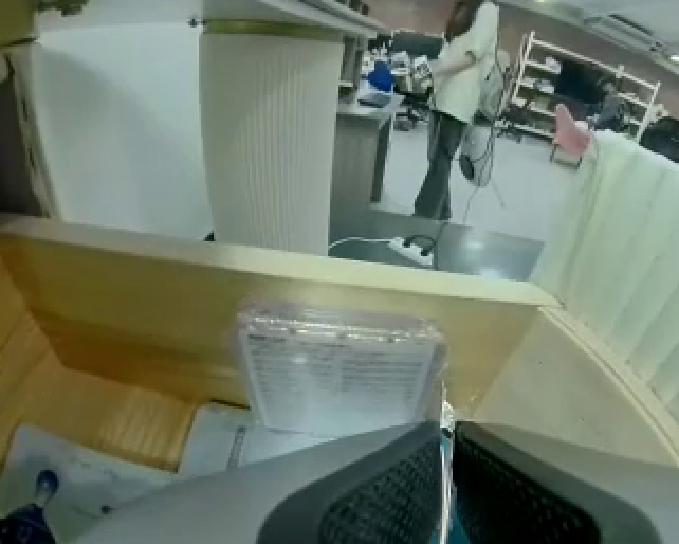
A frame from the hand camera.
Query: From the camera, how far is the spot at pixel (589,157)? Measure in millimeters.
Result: approximately 91 mm
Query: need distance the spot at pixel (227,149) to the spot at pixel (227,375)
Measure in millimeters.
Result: approximately 557 mm
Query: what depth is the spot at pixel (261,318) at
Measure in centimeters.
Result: approximately 12.6 cm
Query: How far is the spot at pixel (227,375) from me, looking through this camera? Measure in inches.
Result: approximately 6.4 in
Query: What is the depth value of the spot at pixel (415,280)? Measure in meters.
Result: approximately 0.124 m
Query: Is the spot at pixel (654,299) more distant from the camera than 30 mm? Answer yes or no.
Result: yes
